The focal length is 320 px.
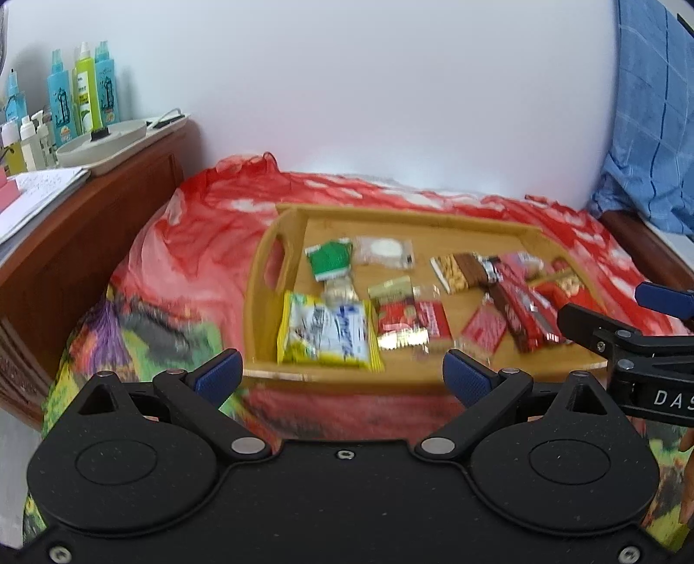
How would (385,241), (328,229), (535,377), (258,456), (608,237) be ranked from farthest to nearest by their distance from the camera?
(608,237)
(328,229)
(385,241)
(535,377)
(258,456)

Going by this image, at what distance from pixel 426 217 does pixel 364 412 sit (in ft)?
0.898

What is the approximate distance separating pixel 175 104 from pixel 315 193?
38.6 centimetres

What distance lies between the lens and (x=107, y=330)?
259 mm

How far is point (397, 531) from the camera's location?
1.52 inches

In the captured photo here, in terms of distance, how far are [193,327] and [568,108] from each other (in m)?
0.795

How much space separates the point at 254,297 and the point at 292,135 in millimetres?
457

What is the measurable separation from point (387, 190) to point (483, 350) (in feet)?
1.238

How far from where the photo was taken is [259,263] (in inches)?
10.98

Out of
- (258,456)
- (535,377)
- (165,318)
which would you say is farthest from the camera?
(165,318)

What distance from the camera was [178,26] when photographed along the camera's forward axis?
435mm

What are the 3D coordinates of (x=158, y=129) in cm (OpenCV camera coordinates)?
(-31.5, -24.3, 43.9)

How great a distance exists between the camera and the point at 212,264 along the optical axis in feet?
1.061

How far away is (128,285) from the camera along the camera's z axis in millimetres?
308

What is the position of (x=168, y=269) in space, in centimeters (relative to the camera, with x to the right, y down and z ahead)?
(-20.3, -0.5, 33.3)

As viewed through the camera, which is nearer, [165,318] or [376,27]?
[165,318]

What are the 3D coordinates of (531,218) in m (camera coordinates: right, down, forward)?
(0.340, -0.101, 0.515)

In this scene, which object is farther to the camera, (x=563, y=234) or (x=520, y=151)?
(x=520, y=151)

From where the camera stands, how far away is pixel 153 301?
0.289 m

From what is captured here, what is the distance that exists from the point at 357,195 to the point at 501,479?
0.485 meters

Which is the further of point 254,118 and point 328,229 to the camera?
point 254,118

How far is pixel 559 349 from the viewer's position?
0.831ft

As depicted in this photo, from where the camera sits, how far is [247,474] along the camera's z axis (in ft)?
0.167
